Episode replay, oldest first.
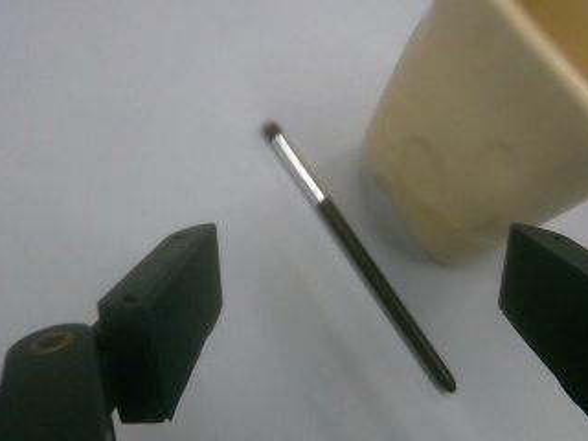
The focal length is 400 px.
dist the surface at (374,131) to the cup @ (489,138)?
70 mm
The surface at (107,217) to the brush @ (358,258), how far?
115 mm
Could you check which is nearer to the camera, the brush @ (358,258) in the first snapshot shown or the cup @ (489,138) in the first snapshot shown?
the cup
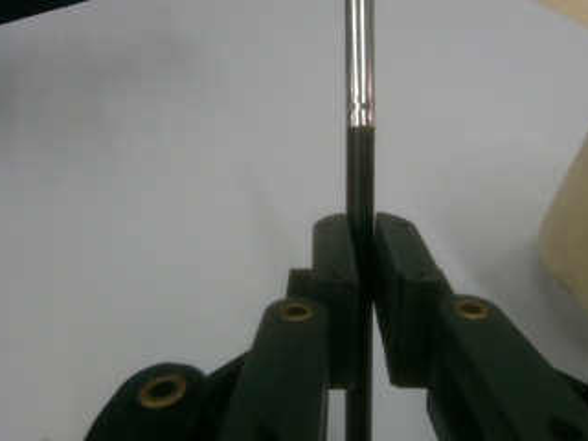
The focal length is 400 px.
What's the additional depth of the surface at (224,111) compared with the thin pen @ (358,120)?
209 mm
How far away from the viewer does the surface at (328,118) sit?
276 mm
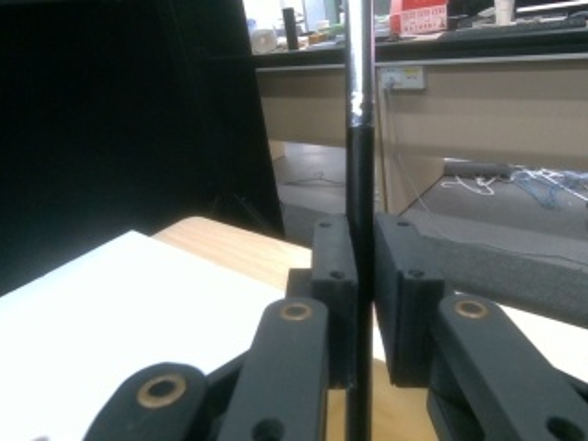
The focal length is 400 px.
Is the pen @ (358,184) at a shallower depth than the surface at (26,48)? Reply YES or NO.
YES
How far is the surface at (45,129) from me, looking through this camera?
950 mm
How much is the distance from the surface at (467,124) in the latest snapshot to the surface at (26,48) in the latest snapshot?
1182 mm
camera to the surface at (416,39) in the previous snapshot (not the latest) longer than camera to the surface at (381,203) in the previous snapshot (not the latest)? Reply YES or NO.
YES
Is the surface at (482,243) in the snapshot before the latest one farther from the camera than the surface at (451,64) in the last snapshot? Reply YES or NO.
NO
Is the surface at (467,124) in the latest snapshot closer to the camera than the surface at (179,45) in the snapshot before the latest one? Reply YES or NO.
NO
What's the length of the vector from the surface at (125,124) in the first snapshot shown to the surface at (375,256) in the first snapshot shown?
137 mm
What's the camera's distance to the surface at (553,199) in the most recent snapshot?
1591 mm
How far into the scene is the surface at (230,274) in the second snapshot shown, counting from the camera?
216 mm
